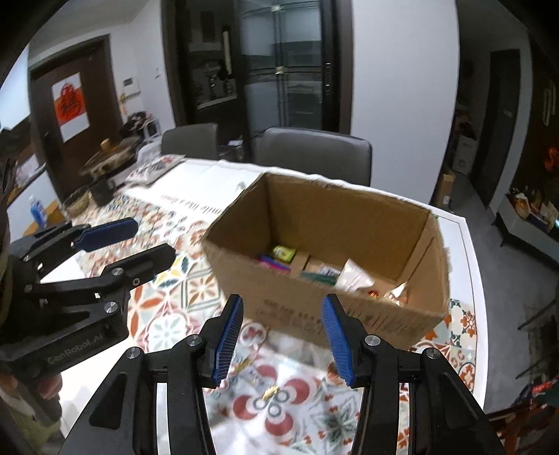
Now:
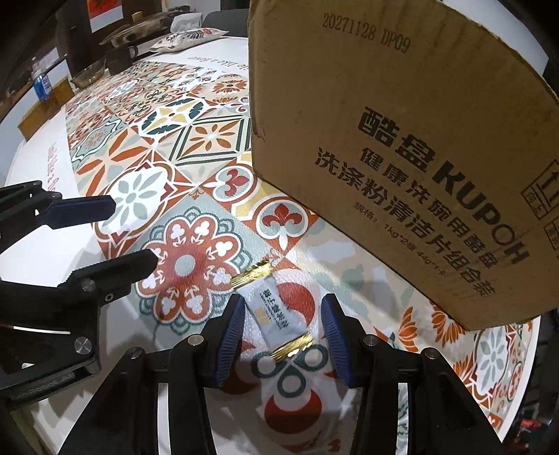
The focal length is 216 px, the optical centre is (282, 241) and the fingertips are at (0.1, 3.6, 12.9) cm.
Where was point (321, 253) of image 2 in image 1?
[276, 347]
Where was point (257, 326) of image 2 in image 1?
[251, 386]
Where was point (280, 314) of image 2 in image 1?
[259, 379]
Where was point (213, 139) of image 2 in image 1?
[204, 290]
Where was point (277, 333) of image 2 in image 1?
[260, 388]
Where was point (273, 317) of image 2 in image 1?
[256, 381]
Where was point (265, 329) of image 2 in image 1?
[254, 387]
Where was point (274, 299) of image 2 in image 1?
[255, 373]
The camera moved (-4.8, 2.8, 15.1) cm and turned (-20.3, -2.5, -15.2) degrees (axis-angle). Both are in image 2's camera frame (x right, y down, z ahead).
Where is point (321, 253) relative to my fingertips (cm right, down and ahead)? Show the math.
Same point in image 1: (276, 347)
Lens distortion: too large to triangulate
Depth by eye ≈ 14.6 cm
Right of the camera = (x - centre x) × depth / focal length = (321 - 282) × 14.6 / 216 = 2.6 cm
Down from the camera = (y - centre y) × depth / focal length = (253 - 241) × 14.6 / 216 = 0.8 cm
From the fingertips = (right, down, depth) - fingertips = (2.6, 0.8, 14.6) - (0.1, 3.6, 12.9) = (2.5, -2.8, 1.7) cm
Between the fingers? no
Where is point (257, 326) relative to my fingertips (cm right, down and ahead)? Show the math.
Same point in image 1: (251, 386)
Lens distortion: too large to triangulate
Depth by eye ≈ 12.2 cm
Right of the camera ≈ -1.5 cm
Down from the camera ≈ 5.1 cm
From the fingertips = (right, down, depth) - fingertips = (-1.5, 5.1, 12.2) - (0.1, 3.6, 12.9) = (-1.6, 1.5, -0.7) cm
Between the fingers? maybe
